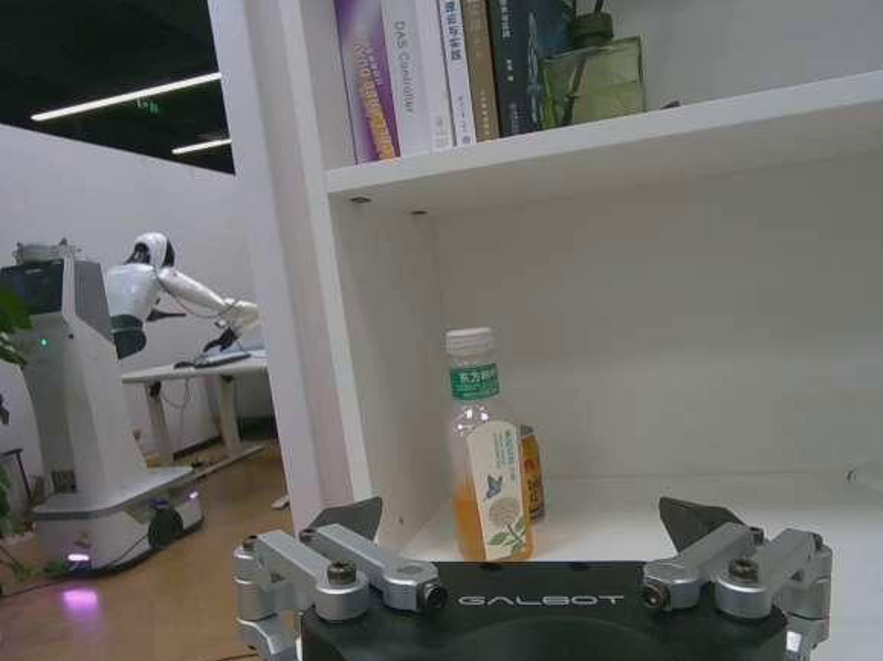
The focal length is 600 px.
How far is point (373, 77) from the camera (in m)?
0.52
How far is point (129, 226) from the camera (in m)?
3.99
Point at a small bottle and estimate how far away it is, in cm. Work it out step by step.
Position in the image: (491, 493)
Opposite edges: (450, 448), (520, 442)
Size in pixels = √((520 - 450)² + (448 - 442)²) = 70 px
Real size ≈ 5.9 cm
Distance = focal length × real size / size in pixels = 600 × 5.9 / 70 = 50.6 cm
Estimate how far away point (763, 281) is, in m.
0.63
